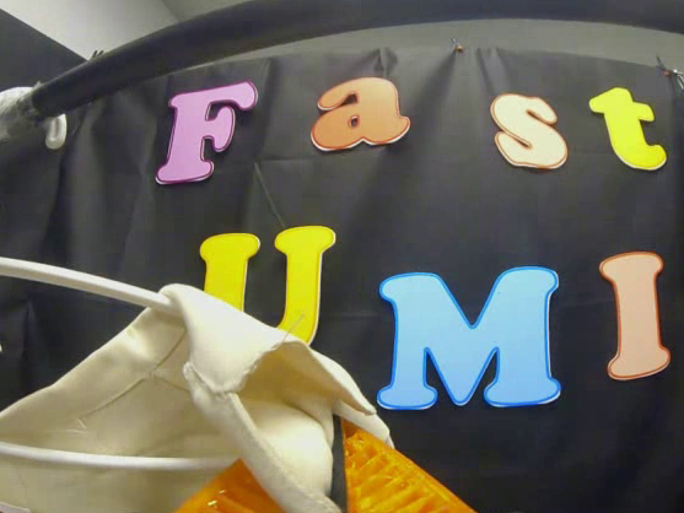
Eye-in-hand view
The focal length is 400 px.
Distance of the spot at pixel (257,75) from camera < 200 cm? yes
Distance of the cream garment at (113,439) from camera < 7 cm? no
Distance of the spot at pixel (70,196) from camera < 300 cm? yes
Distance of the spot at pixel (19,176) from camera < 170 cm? yes
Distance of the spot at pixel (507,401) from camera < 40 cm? no
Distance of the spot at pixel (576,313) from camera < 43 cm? no
